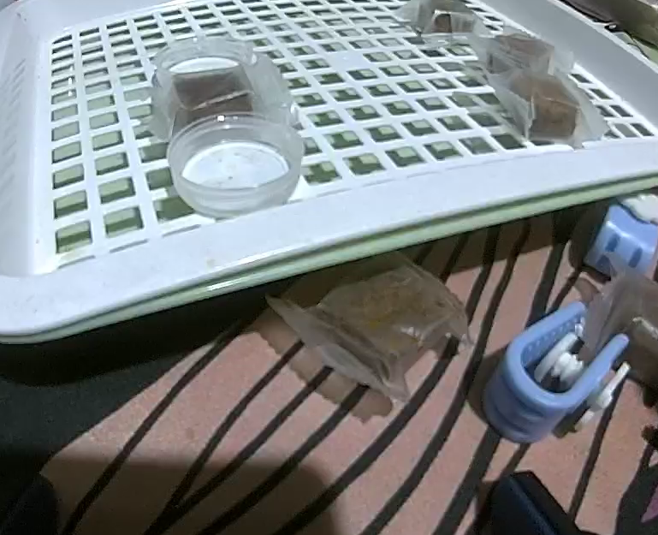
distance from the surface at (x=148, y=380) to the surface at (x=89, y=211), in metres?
About 0.060 m
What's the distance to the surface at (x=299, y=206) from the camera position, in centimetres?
About 11.9 cm
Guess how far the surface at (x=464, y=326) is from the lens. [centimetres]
About 13.2 cm
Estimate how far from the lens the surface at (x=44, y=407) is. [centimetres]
About 11.9 cm
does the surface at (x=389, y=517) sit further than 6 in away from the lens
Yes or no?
No
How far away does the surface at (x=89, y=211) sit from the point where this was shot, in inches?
About 6.0 in
